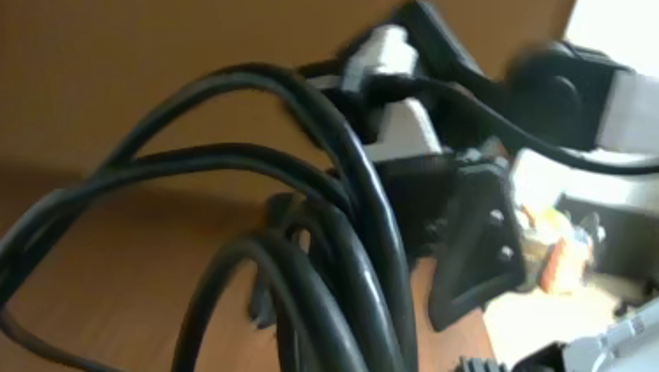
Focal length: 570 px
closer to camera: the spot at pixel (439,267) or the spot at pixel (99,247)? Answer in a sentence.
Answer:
Of the spot at pixel (439,267) and the spot at pixel (99,247), the camera is closer to the spot at pixel (439,267).
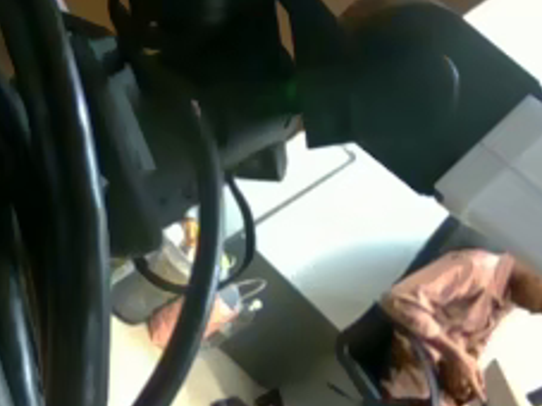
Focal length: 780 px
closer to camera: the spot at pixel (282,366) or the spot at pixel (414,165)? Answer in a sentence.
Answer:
Of the spot at pixel (282,366) and the spot at pixel (414,165), the camera is closer to the spot at pixel (414,165).
